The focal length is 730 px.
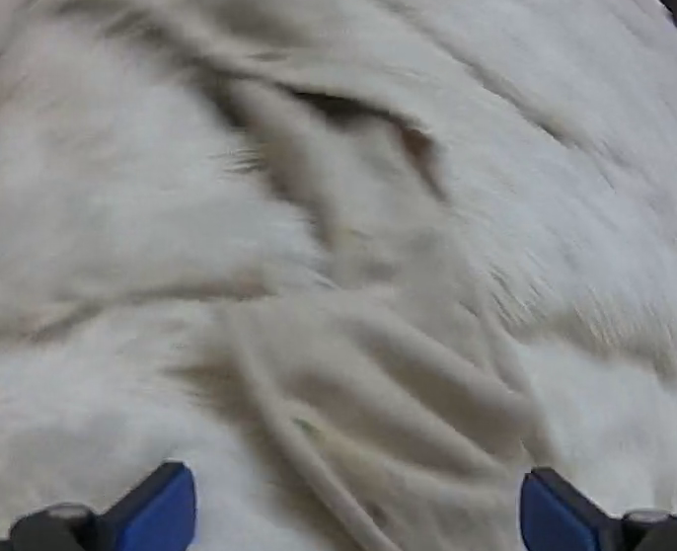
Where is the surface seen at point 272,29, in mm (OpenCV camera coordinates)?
(-26, -98, 280)

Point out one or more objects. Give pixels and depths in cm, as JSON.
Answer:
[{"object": "sleeve", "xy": [391, 391], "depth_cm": 18.2}]

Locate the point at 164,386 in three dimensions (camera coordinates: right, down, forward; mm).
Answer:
(-41, 25, 166)

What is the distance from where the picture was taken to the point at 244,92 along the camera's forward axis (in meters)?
0.253

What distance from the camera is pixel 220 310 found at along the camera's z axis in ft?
0.625

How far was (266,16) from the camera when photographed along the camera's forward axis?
27.9 cm

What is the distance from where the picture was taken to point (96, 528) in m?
0.095

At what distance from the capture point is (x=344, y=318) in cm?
18.6

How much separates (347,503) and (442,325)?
3.36 inches

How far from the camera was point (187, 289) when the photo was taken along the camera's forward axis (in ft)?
0.622

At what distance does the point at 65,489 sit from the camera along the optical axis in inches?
5.20

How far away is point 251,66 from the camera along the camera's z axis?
260mm

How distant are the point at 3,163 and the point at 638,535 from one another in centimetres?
16.1
